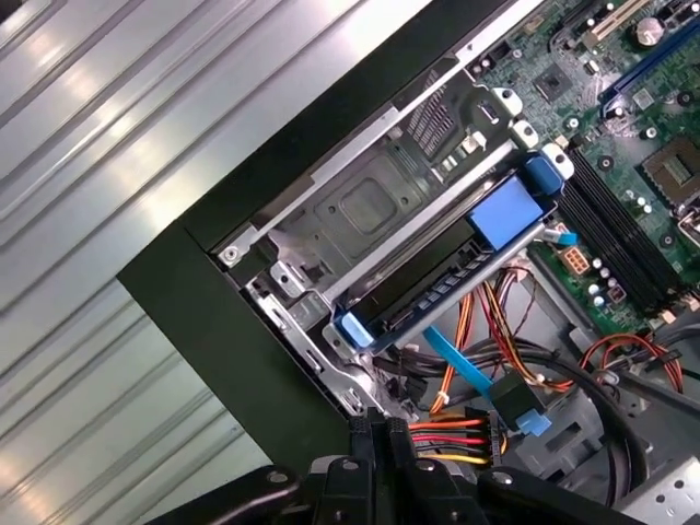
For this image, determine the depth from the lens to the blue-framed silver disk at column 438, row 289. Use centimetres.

19.4 cm.

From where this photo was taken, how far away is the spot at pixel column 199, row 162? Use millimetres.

347 mm.

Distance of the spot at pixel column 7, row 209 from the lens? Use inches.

13.8 in.

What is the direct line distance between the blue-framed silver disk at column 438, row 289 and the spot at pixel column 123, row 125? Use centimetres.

29.7 cm.

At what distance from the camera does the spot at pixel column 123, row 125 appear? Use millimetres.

346 mm.

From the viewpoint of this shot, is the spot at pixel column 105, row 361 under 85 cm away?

Yes.

